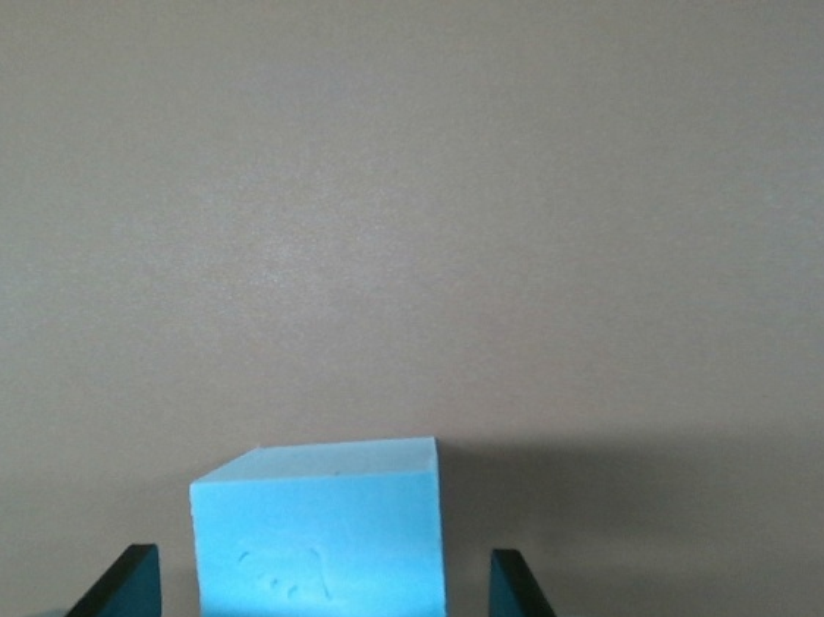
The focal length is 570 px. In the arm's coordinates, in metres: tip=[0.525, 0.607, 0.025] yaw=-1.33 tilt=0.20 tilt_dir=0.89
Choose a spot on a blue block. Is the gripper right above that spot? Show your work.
Blue block: pixel (323, 579)
Spot straight below the gripper: (329, 560)
Error right in the image ≈ 0.003 m
Error up in the image ≈ 0.003 m
Image right, in the arm's axes = (cos(yaw), sin(yaw)) = (cos(-1.33), sin(-1.33)) = (0.238, -0.971)
Image up, in the arm's axes = (-sin(yaw), cos(yaw)) = (0.971, 0.238)
Move = error right × image right + error up × image up = 0.003 × (0.238, -0.971) + 0.003 × (0.971, 0.238) = (0.004, -0.002) m
Goal = tip + move = (0.525, 0.607) + (0.004, -0.002) = (0.529, 0.605) m
Length of the move = √(0.004² + (-0.002)²) = 0.004 m
Lined up (within 0.02 m)? 0.004 < 0.02, so yes
